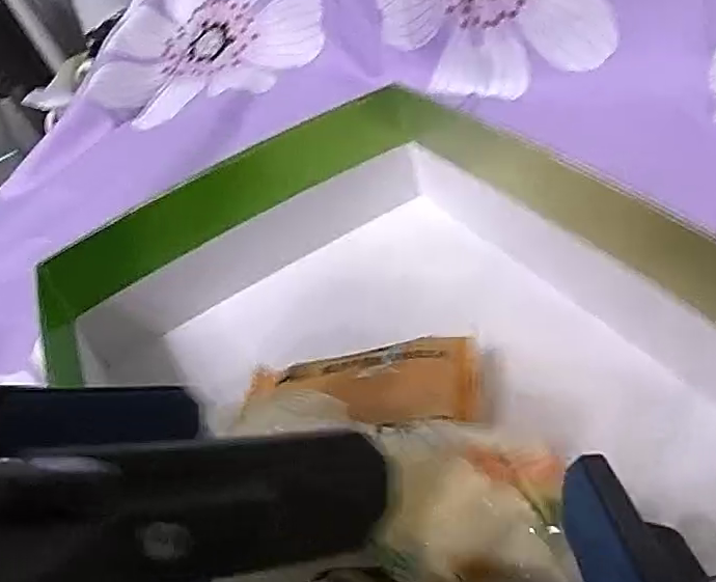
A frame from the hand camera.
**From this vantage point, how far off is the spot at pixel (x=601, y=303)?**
242 mm.

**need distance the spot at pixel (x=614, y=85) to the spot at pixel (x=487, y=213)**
Roughly 200 mm.

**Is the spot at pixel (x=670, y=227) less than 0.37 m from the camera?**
yes

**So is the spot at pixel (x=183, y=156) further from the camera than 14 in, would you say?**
yes

